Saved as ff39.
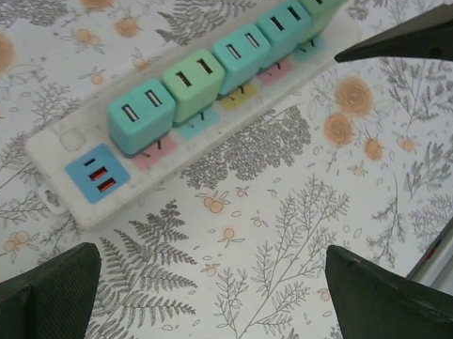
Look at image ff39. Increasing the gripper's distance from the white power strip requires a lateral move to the right.
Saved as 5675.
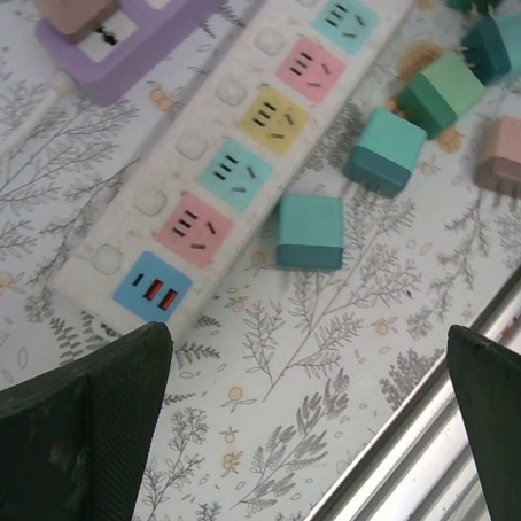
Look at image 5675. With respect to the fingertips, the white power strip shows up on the left side of the frame.
